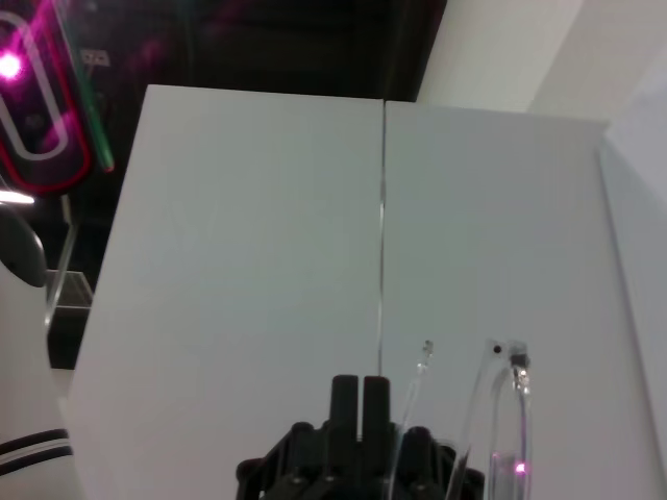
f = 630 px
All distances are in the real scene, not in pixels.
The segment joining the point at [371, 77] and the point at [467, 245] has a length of 8.4 ft.
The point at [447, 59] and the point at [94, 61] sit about 6.3 ft from each other.
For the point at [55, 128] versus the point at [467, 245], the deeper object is the point at [55, 128].
